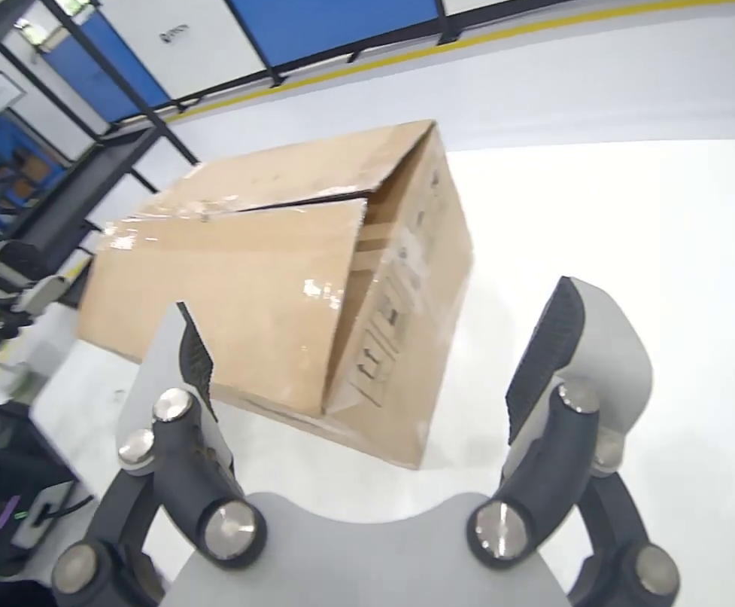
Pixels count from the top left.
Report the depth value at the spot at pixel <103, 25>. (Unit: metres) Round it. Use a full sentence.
The range from the camera to the spot at pixel <103, 25> is 2.81 m.
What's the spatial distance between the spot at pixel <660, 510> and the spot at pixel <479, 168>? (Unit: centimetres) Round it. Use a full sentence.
The 3D distance between the spot at pixel <660, 510> and the spot at pixel <479, 168> comes to 38 cm.
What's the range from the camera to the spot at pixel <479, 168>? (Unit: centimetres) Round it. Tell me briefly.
The spot at pixel <479, 168> sits 46 cm from the camera.
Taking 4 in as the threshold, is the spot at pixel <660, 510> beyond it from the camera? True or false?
true
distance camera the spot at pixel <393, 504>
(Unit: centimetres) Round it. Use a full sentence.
The spot at pixel <393, 504> appears at a camera distance of 31 cm.
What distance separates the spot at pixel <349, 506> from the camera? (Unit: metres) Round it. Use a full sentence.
The z-distance from the camera to the spot at pixel <349, 506> is 0.33 m.
